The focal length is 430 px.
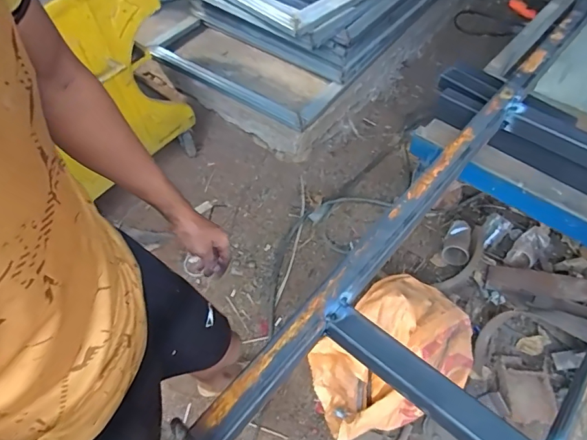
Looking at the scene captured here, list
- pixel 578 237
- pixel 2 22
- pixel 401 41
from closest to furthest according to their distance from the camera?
pixel 2 22, pixel 578 237, pixel 401 41

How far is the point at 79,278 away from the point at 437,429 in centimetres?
118.3

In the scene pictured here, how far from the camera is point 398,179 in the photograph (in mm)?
1759

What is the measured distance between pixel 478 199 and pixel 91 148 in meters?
1.510

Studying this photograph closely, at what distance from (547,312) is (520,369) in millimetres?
213

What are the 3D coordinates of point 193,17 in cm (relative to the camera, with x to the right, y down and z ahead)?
(-46.5, -94.5, 201.6)

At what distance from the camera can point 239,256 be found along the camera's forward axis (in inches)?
61.45

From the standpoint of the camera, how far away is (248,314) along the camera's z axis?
4.771 feet

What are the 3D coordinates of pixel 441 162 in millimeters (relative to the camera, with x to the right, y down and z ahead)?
(238, -92, 677)

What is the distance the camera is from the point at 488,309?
141.6 cm

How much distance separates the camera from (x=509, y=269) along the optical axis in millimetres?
1470

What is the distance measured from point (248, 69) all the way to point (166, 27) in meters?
0.505

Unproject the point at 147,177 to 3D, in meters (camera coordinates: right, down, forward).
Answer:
(-0.193, -0.056, 0.572)

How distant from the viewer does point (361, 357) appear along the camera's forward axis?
0.517 m

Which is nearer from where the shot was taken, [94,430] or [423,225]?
[94,430]

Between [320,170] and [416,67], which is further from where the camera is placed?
[416,67]

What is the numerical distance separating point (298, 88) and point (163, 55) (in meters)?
0.598

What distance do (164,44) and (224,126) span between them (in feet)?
1.572

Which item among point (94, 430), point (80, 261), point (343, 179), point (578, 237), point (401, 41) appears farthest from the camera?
point (401, 41)

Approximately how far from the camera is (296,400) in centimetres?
127.9

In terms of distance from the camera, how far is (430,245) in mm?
1560

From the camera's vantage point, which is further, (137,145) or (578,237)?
(578,237)

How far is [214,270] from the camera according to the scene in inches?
27.34
